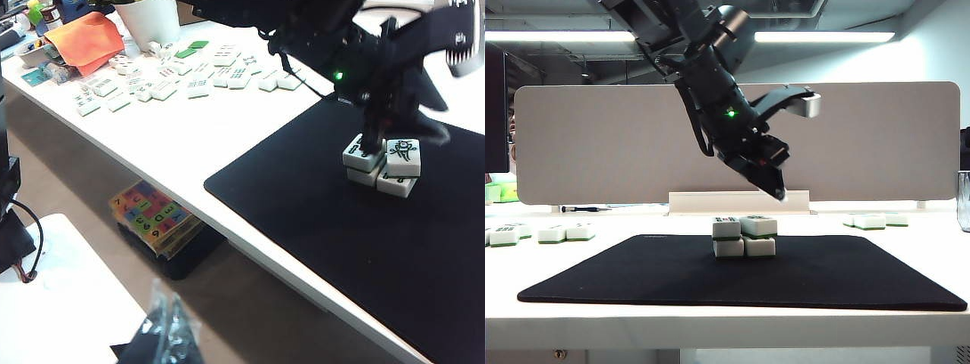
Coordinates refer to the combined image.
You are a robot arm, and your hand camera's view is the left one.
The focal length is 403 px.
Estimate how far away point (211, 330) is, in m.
1.190
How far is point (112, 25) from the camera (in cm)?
104.3
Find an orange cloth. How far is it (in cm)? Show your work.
Pixel: (89, 38)
Opposite edges: (62, 57), (113, 22)
Size in pixels = sqrt((113 - 62)**2 + (57 - 22)**2) = 62 px
Physical size ~ 15.9 cm
Depth = focal length * physical size / size in pixels = 403 * 15.9 / 62 = 103.3 cm
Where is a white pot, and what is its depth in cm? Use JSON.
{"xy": [154, 21], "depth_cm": 99.0}
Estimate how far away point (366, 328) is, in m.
0.362
